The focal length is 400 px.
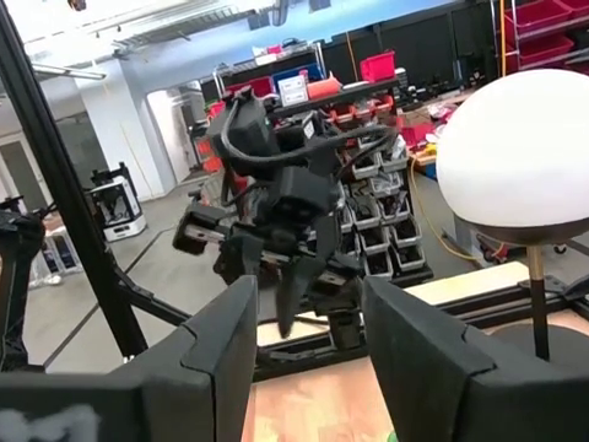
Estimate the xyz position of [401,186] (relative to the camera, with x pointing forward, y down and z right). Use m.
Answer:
(2.245, -0.194, 0.591)

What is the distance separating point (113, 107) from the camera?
5.279 m

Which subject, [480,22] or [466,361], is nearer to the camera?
[466,361]

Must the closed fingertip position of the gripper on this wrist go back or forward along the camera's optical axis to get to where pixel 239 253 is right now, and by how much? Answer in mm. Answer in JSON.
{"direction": "forward", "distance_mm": 242}

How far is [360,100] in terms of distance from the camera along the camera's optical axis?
6.997 ft

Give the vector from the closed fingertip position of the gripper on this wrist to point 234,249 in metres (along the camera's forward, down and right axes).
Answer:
(0.242, 0.007, -0.057)

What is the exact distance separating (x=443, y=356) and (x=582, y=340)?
2.108 feet

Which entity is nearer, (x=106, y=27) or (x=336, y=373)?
(x=336, y=373)

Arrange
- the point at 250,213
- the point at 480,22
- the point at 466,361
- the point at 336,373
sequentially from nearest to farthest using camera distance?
the point at 466,361, the point at 250,213, the point at 336,373, the point at 480,22

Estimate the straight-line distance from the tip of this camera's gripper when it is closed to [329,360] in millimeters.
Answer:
614

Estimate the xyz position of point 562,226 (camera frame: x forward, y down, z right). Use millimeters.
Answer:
(423, 6, 275)

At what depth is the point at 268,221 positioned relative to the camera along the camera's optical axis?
37.8 centimetres

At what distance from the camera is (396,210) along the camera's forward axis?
7.466 feet

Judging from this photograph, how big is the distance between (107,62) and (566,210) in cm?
590.0

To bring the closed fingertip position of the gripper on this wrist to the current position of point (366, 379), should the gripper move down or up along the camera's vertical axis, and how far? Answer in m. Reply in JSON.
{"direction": "down", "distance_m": 0.230}

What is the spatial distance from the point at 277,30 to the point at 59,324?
13.905 feet

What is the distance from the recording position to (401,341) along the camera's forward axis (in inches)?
3.18

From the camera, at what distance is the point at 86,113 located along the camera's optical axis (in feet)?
17.156

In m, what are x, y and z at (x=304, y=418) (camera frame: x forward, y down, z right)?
(0.583, 0.290, 0.014)

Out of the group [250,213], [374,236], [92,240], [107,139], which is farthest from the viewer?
[107,139]

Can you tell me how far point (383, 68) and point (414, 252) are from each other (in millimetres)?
1049

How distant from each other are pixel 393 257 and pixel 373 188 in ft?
1.414

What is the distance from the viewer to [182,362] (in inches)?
2.33

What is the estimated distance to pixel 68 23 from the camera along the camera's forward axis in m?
4.486

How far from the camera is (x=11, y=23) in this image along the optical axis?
1.766ft

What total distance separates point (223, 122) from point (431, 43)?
187.61 inches

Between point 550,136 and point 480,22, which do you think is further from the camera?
point 480,22
